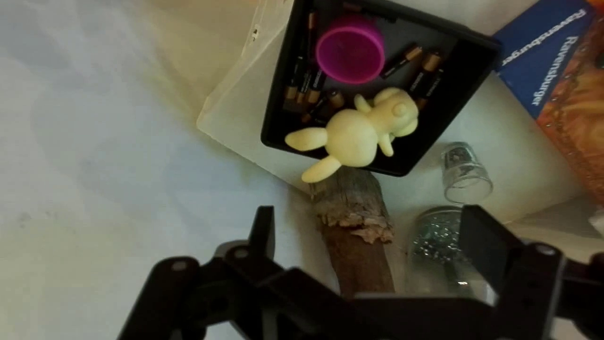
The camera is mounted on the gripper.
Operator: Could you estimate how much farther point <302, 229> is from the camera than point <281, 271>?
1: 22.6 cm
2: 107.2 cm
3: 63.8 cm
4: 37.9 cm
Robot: 4
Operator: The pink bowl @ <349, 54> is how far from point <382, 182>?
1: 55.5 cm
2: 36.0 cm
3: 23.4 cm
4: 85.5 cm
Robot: 3
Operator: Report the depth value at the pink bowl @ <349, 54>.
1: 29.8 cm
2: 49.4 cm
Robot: 1
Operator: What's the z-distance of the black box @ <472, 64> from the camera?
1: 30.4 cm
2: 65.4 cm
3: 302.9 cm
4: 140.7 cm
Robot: 1
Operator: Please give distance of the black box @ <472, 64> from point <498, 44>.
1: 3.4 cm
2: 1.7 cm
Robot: 1
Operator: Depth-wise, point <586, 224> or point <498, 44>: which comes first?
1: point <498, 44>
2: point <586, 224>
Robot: 1
